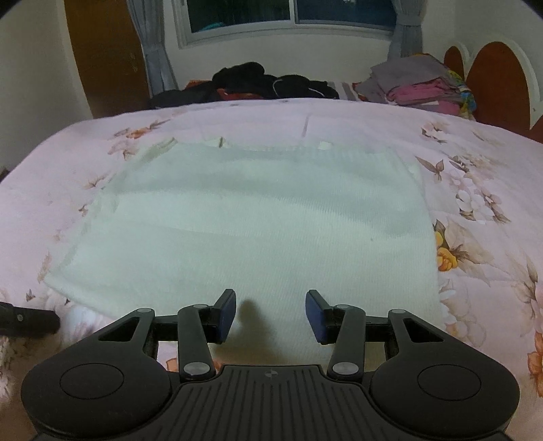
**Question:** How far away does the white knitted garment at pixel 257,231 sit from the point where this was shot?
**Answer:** 22.2 centimetres

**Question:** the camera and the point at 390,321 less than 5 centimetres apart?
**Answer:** Nope

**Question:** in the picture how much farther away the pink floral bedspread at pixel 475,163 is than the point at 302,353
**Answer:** 16.8 centimetres

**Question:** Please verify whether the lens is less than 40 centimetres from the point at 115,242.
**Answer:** Yep

